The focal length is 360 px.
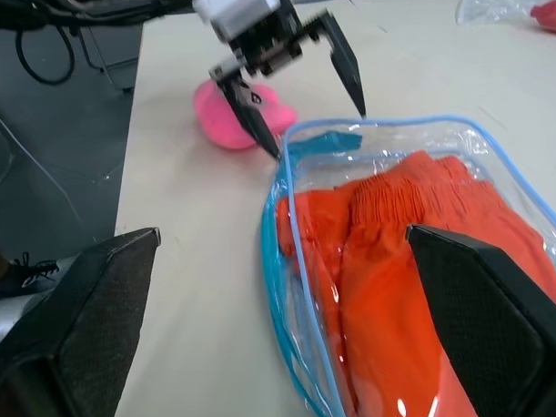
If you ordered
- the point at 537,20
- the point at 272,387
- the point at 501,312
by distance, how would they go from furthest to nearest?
the point at 537,20
the point at 272,387
the point at 501,312

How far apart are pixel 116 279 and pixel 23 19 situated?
324 mm

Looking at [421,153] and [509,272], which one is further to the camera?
[421,153]

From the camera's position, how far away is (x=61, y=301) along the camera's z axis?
0.061 metres

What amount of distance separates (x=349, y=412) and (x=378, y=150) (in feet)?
0.724

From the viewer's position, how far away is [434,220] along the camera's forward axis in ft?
0.759

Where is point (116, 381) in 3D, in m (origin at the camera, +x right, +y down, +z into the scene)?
(-0.033, 0.035, 0.071)

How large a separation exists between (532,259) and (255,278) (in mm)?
177

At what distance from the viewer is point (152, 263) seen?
0.097m

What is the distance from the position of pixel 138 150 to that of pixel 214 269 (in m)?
0.161

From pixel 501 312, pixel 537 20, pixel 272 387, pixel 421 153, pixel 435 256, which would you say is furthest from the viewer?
pixel 537 20

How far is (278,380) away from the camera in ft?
0.663

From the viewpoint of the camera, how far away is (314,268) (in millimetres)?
217

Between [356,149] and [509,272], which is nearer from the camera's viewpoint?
[509,272]

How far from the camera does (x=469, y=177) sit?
26.4 cm

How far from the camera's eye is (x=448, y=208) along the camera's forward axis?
0.240 metres

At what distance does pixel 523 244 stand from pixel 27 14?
407mm

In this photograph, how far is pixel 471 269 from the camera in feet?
0.243

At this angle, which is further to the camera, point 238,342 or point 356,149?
point 356,149

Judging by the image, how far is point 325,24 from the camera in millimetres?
261

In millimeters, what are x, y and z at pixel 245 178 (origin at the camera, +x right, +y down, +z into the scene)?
(-29, -26, 313)

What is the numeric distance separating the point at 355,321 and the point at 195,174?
19.8 centimetres

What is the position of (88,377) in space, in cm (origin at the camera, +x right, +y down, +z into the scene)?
(-3.3, 2.9, 6.1)
